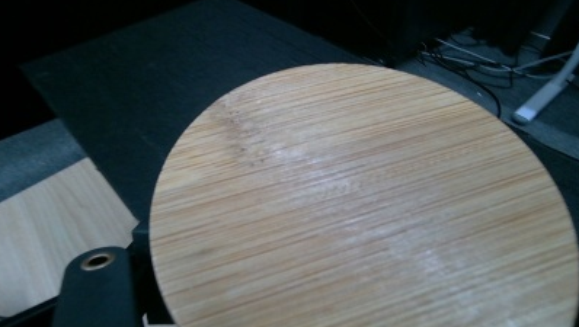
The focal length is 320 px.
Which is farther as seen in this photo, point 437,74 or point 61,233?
point 437,74

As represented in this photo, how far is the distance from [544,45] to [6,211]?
6.133ft

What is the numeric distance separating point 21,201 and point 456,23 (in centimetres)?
188.2

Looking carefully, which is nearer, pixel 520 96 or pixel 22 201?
pixel 22 201

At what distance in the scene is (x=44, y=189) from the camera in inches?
17.23

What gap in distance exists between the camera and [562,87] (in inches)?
51.35

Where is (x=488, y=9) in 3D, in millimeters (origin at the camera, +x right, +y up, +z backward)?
(959, 745, -1514)

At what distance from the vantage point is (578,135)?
119.3 cm

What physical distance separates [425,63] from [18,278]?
5.301ft

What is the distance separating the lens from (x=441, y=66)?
4.880 feet

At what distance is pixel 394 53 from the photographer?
4.837 feet

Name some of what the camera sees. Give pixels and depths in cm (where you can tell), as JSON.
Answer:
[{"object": "bamboo lid", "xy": [362, 211]}, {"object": "black shelf-table", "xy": [165, 80]}, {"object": "worktop", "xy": [42, 233], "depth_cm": 39.3}]

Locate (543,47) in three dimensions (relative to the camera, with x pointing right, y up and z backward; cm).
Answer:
(120.7, 55.3, -148.7)

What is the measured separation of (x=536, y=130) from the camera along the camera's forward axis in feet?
3.99

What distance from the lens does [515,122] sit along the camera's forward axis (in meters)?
1.24

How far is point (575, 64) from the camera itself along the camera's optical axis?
4.041 ft

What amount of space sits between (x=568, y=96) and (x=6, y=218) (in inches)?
72.46
